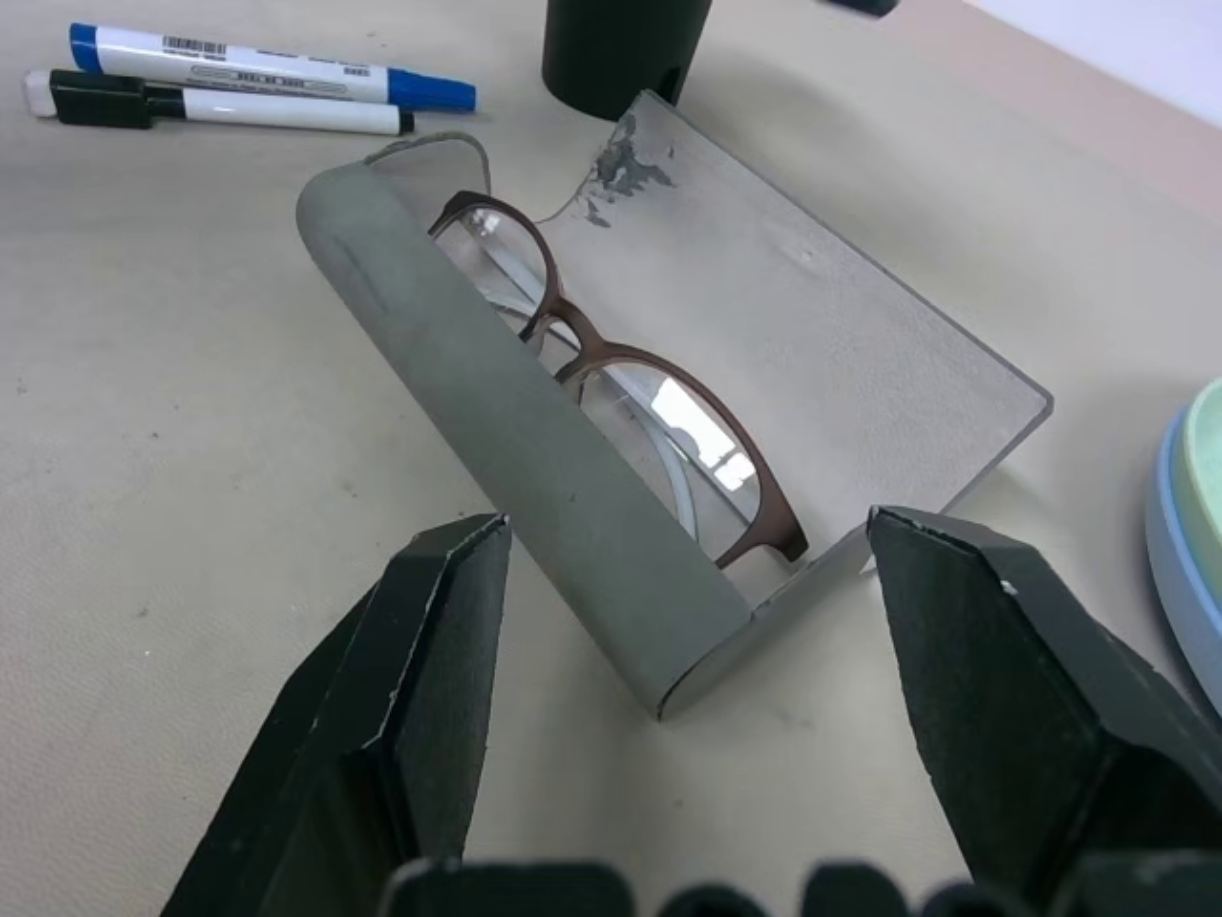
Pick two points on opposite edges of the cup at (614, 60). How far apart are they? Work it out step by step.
Actual size ≈ 5.9 cm
Edges: (543, 60), (692, 60)
Size in pixels = 692 - 543 = 149 px
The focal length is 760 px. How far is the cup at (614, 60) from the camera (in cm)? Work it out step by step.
Distance from the camera = focal length × actual size / size in pixels = 760 × 5.9 / 149 = 30.1 cm
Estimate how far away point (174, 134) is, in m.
0.224
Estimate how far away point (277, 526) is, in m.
0.145
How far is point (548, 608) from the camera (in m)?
0.149
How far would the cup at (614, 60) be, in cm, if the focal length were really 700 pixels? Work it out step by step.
Distance from the camera = focal length × actual size / size in pixels = 700 × 5.9 / 149 = 27.7 cm
